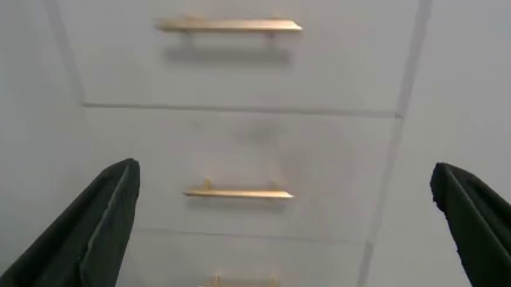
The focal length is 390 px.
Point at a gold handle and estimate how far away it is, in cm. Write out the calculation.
Pixel: (176, 24)
Opposite edges: (157, 24), (299, 25)
Size in pixels = sqrt((299 - 157)**2 + (25 - 24)**2) = 142 px
True size ~ 15.3 cm
Depth = focal length * true size / size in pixels = 390 * 15.3 / 142 = 42.0 cm
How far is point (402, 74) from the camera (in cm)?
43.7
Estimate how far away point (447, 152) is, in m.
0.498
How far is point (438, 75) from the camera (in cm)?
43.4
